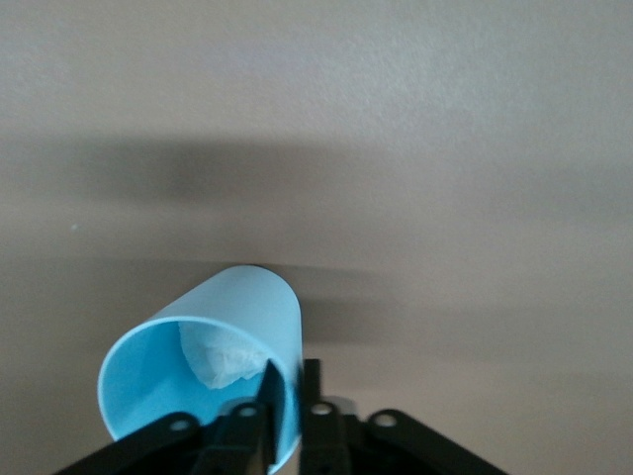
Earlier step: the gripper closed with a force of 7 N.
Q: How far into the scene is pixel [155, 44], counting from the camera?
A: 17.9 cm
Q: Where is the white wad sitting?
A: Inside the blue cup
Q: How far away from the viewer does pixel [193, 308] sit?
A: 14.6 cm
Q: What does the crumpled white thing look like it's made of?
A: Tissue or thin paper
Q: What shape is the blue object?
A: A round, open-ended cylinder
Q: Could you estimate how far pixel [560, 411] is from the camera?
A: 23.9 cm
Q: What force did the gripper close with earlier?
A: 7 N
